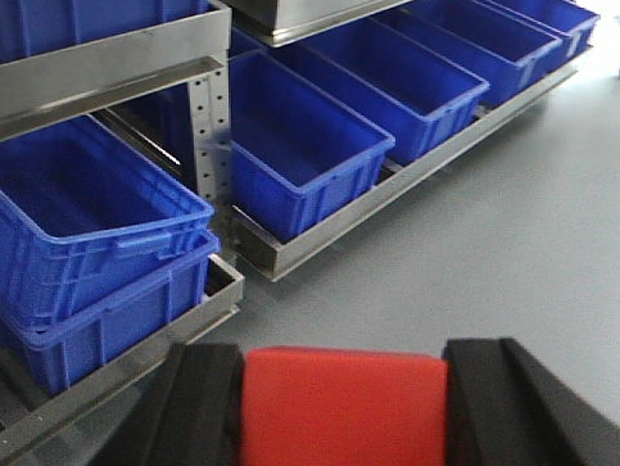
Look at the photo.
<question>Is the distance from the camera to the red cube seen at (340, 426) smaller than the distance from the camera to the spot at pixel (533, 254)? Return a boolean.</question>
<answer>true</answer>
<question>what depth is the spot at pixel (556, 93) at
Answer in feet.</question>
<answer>8.7 ft from the camera.</answer>
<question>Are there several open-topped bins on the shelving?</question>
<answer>Yes, there are several.</answer>
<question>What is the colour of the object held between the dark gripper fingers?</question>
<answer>Red</answer>
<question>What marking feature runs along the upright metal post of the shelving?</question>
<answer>Rows of small holes</answer>
